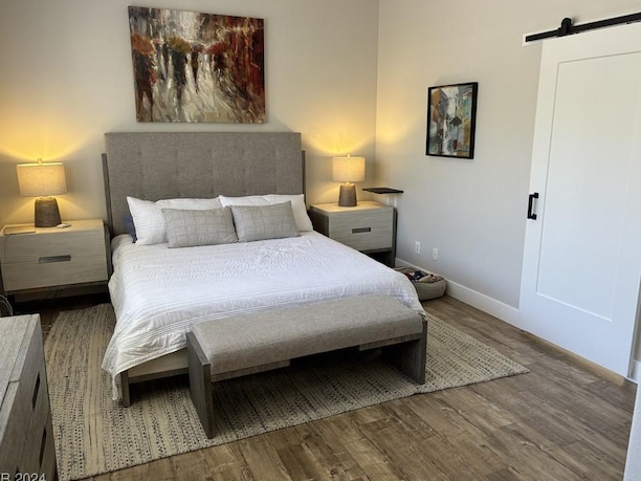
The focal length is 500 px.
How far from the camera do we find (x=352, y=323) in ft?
8.59

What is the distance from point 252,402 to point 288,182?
2583mm

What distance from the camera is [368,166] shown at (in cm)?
535

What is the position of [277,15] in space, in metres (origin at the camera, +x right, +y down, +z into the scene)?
(-0.41, -2.10, 4.64)

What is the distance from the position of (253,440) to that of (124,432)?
647 millimetres

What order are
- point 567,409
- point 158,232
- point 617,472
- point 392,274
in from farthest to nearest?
point 158,232 > point 392,274 > point 567,409 > point 617,472

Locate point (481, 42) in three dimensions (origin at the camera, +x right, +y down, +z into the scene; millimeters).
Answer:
(1229, -1513, 3823)

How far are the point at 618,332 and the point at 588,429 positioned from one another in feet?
2.48

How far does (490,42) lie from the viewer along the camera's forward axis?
3.73 metres

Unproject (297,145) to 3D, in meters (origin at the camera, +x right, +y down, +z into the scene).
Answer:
(-0.22, -0.93, 4.84)

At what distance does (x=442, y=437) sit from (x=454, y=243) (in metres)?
2.21

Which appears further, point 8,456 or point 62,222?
point 62,222

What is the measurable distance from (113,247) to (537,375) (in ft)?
10.9

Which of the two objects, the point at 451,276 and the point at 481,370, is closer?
the point at 481,370

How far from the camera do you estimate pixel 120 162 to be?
4211 mm

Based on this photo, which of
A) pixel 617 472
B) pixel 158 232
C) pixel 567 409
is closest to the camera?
pixel 617 472

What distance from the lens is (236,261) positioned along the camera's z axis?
342 cm

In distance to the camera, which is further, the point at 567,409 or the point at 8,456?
the point at 567,409

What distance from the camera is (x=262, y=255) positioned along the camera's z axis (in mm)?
3577

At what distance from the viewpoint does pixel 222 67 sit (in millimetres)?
4492

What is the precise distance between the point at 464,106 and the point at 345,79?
1.47 metres

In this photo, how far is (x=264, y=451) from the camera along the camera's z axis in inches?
91.4

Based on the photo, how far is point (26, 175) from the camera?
379 centimetres
